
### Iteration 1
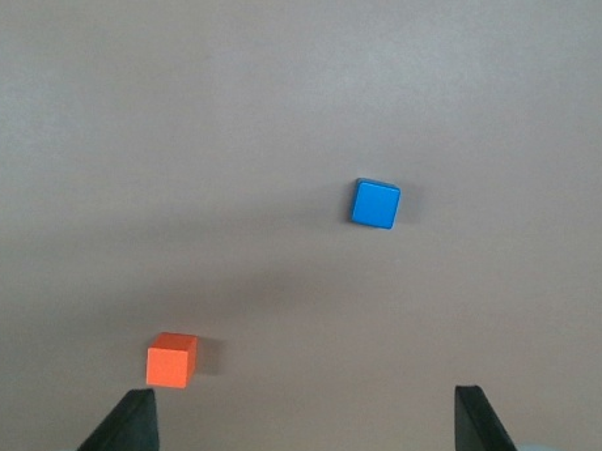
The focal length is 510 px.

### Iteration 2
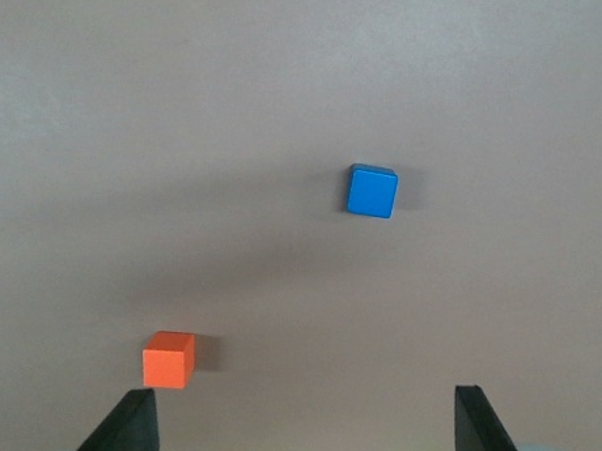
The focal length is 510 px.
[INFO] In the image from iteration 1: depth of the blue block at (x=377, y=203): 60.0 centimetres.
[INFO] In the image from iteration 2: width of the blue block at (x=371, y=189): 5.2 centimetres.
